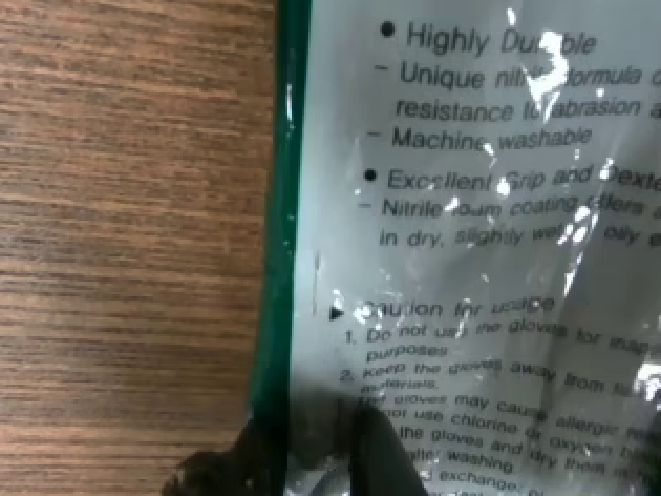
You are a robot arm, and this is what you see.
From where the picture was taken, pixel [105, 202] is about 8.1 cm away.
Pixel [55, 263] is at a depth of 8.4 cm.
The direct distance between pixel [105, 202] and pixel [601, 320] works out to 6.6 cm.
